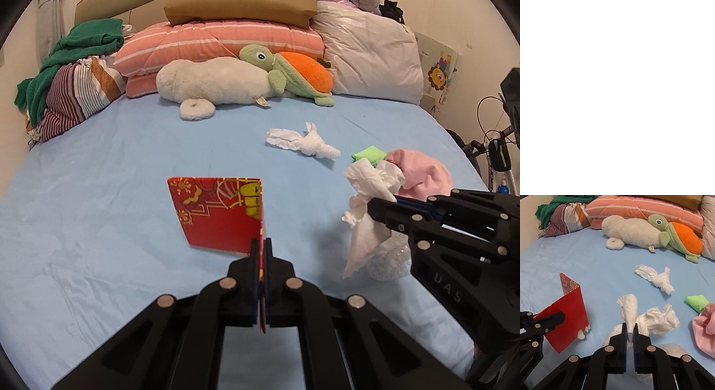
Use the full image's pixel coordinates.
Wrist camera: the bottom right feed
> In the actual world, the spot at (x=605, y=324) is how far from the spot at (x=707, y=366)?
A: 20.3 in
B: 9.4 in
B
> In the actual world, the spot at (x=603, y=300) is how far from the spot at (x=573, y=222)?
A: 52.9 in
B: 24.3 in
C: 11.2 in
D: 115.0 in
B
> In the actual world, the spot at (x=632, y=284) is how far from the spot at (x=636, y=366)?
A: 4.4 in
B: 20.0 in
C: 9.4 in
C
> Verify: the spot at (x=636, y=366) has smaller depth from the camera than the spot at (x=603, y=300).
A: No
B: Yes
B
> What's the camera depth reading for the spot at (x=707, y=366)?
A: 3.3 in
B: 5.4 in
B
> In this picture, how far from the camera is the spot at (x=573, y=222)?
A: 23.2 in
B: 12.6 in
A
> Determine the additional camera distance of the spot at (x=585, y=277) over the spot at (x=605, y=324).
A: 3.8 in
B: 2.2 in
C: 6.5 in
D: 11.0 in
A
> The spot at (x=632, y=284) closer than 8.4 in to the lens?
A: No
B: Yes
A
